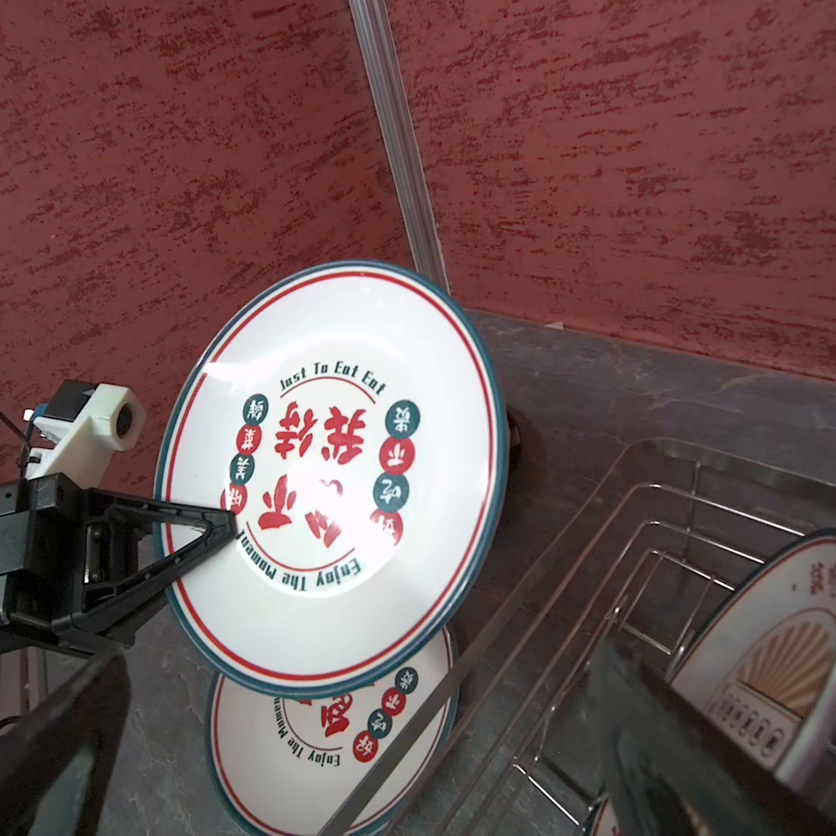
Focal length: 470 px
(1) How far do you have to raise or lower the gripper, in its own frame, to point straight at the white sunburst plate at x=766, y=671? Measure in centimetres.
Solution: Down 10.9 centimetres
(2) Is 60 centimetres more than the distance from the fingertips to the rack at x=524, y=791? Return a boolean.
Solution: True
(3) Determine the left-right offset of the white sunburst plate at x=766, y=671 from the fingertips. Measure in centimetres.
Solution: Right 19.0 centimetres
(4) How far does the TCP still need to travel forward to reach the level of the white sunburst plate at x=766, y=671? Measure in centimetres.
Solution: 7.6 centimetres
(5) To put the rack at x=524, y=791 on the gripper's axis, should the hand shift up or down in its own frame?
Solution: Down
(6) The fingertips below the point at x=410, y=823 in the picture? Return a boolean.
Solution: False
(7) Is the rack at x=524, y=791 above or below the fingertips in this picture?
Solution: Below
